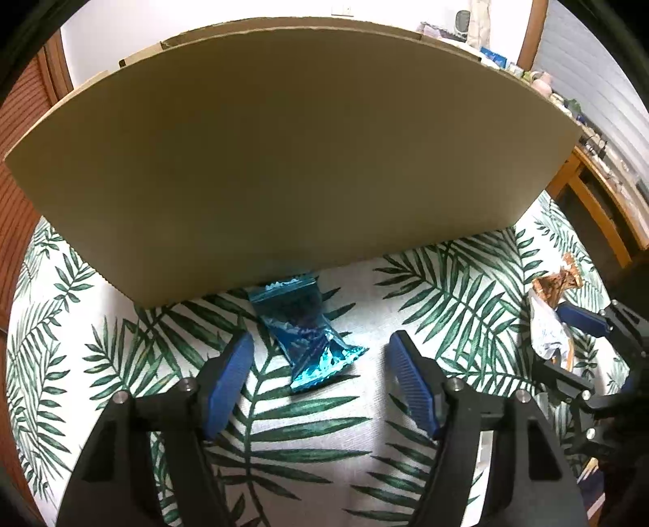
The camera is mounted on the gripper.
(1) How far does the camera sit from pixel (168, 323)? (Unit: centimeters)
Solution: Somewhere near 12.0 centimeters.
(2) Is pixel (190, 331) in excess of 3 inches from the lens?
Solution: Yes.
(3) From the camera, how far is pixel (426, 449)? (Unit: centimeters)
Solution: I'd estimate 9.5 centimeters.
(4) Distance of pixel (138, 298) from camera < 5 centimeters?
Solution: No.
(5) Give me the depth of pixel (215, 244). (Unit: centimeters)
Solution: 9.4 centimeters from the camera.
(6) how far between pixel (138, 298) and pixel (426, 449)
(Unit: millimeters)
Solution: Best guess: 174 millimeters.
